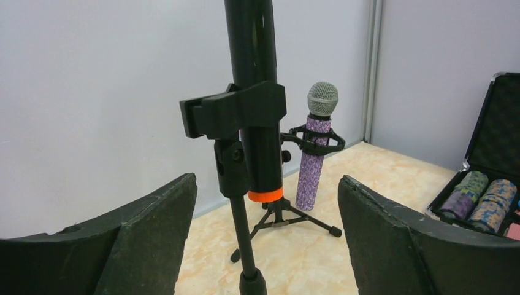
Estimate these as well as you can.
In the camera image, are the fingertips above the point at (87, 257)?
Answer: Yep.
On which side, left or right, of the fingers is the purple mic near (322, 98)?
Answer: Right, that's it.
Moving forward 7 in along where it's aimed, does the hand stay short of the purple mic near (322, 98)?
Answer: Yep.
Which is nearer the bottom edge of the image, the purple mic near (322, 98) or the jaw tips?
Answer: The jaw tips are closer to the bottom edge than the purple mic near (322, 98).
